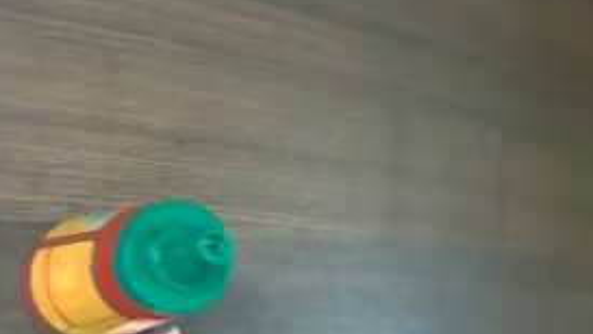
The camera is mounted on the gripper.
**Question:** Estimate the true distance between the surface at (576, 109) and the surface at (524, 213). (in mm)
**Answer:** 132 millimetres

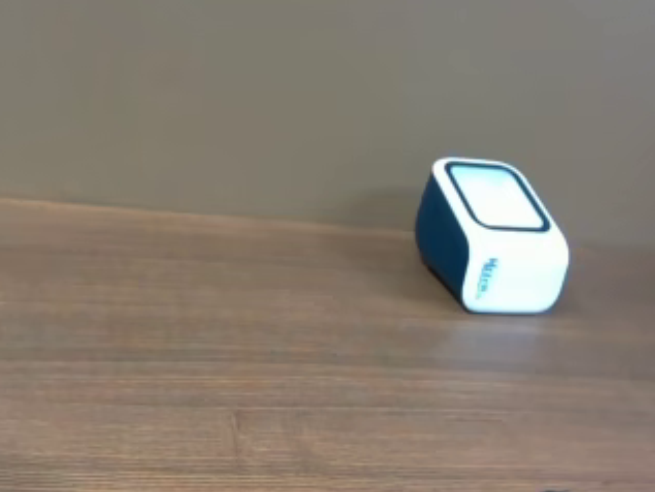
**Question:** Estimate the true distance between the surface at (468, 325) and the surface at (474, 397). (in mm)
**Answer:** 95 millimetres

